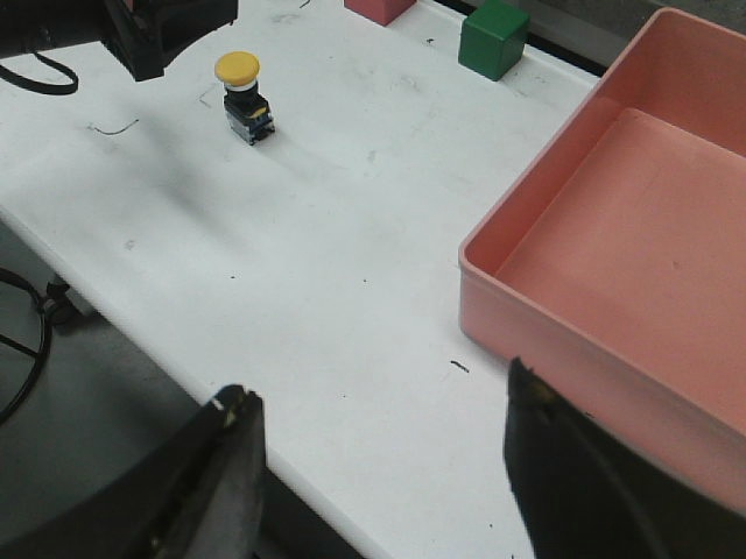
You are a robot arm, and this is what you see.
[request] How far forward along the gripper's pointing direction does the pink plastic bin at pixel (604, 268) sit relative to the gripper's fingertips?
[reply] About 331 mm.
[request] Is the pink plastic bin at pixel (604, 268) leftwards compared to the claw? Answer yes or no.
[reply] No
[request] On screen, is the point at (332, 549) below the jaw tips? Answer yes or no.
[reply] Yes.
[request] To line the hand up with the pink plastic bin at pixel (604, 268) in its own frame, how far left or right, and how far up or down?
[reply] Right: 181 mm / down: 91 mm.
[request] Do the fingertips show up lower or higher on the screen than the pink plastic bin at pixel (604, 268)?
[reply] Lower.
